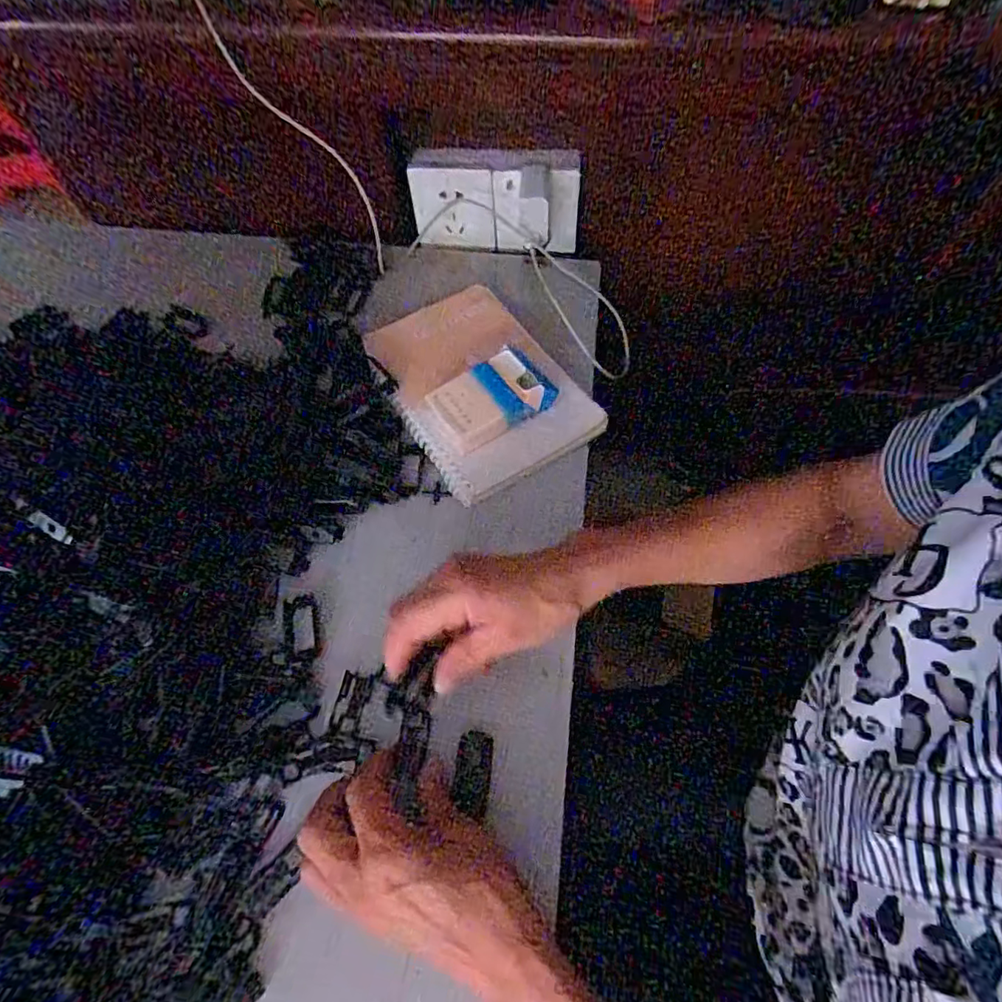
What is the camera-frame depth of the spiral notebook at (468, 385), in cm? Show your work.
Opposite edges: (440, 300), (533, 471)
Actual size across the line of sight: about 17.2 cm
Apparent size = sqrt((533 - 440)^2 + (471 - 300)^2) = 195 px
Focal length: about 540 px
Distance = focal length * actual size / apparent size = 540 * 17.2 / 195 = 47.6 cm
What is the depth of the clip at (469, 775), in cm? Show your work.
Opposite edges: (480, 730), (466, 816)
Actual size across the line of sight: about 5.4 cm
Apparent size = sqrt((480 - 466)^2 + (816 - 730)^2) = 87 px
Distance = focal length * actual size / apparent size = 540 * 5.4 / 87 = 33.5 cm
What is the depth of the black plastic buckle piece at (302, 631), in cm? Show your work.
Opposite edges: (299, 595), (304, 661)
Actual size across the line of sight: about 4.7 cm
Apparent size = sqrt((304 - 299)^2 + (661 - 595)^2) = 66 px
Distance = focal length * actual size / apparent size = 540 * 4.7 / 66 = 38.5 cm
